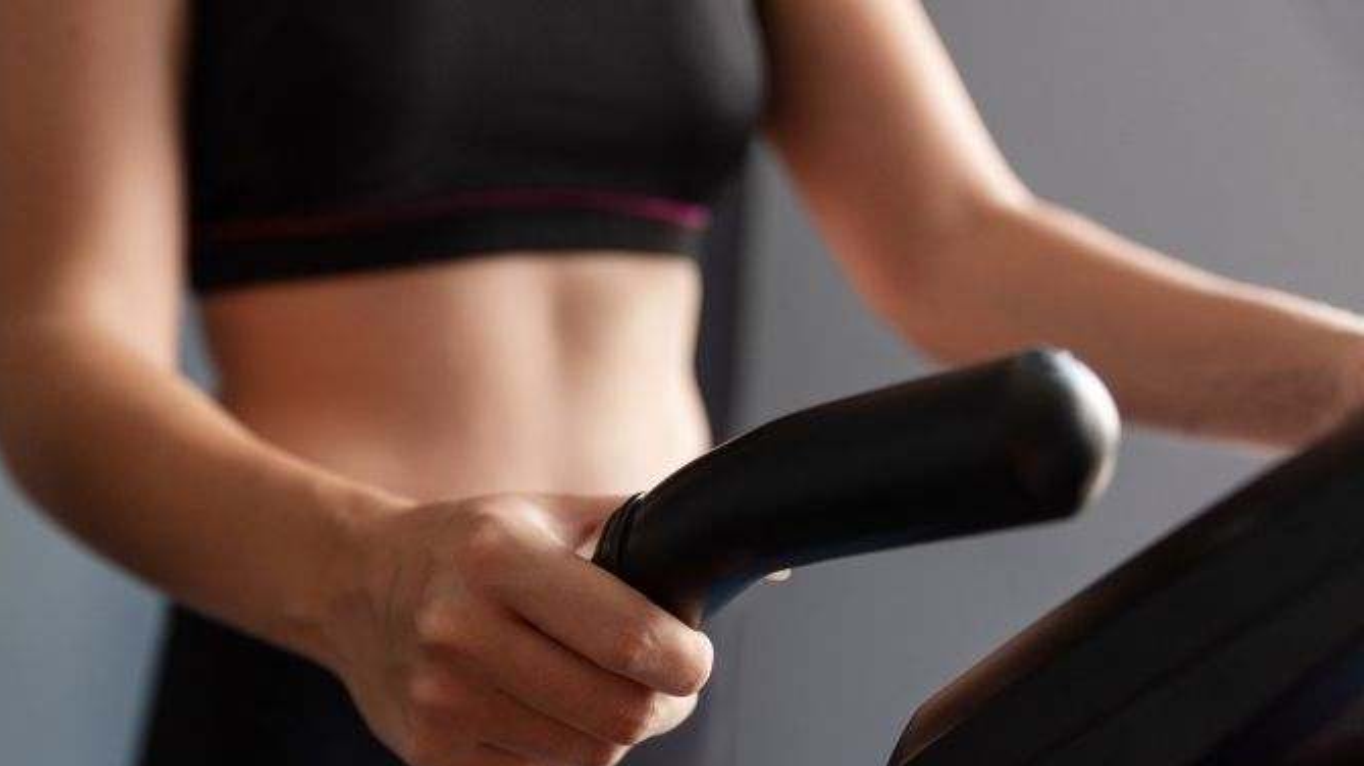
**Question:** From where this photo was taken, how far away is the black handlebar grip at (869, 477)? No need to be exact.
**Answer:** The camera sees the black handlebar grip at (869, 477) at a depth of 0.86 m.

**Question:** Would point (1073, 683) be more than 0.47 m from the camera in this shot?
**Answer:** Yes.

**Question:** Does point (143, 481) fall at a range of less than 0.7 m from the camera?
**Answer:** No.

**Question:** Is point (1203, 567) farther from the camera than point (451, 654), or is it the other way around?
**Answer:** When point (1203, 567) and point (451, 654) are compared by camera distance, the farther is point (451, 654).

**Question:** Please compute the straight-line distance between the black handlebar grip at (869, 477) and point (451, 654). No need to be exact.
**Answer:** Measured point to point, the black handlebar grip at (869, 477) and point (451, 654) are 0.22 m apart.

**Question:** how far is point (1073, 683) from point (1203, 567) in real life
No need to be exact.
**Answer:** The vector from point (1203, 567) to point (1073, 683) has a length of 0.05 m.

